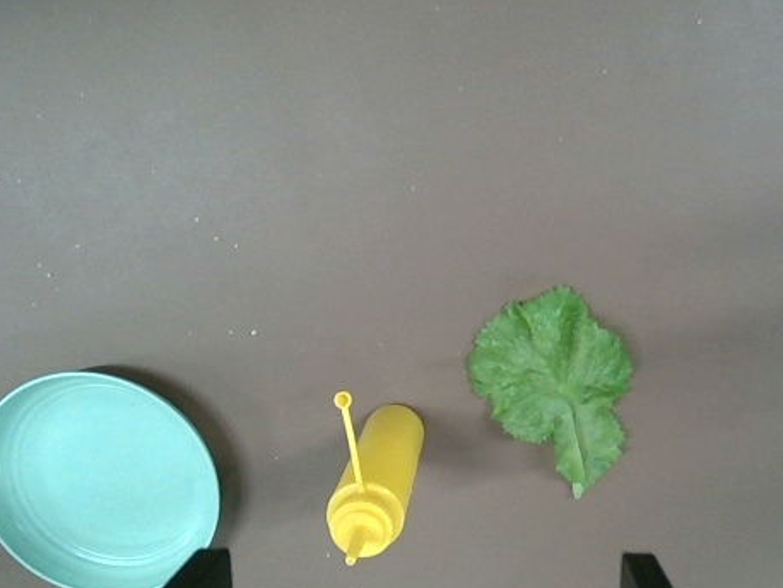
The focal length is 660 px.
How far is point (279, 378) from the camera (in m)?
0.528
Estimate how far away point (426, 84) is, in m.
0.475
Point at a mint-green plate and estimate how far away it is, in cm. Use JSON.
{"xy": [98, 491], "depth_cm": 54.9}
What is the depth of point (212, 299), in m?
0.515
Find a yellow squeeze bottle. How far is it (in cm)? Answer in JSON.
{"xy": [366, 508], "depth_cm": 39.0}
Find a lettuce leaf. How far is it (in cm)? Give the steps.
Location: (549, 368)
Opposite edges: (496, 317), (623, 444)
Apparent size = √((623 − 496)² + (444 − 317)²) = 180 px
Actual size ≈ 14.4 cm
Distance = focal length × actual size ÷ apparent size = 660 × 14.4 ÷ 180 = 52.8 cm
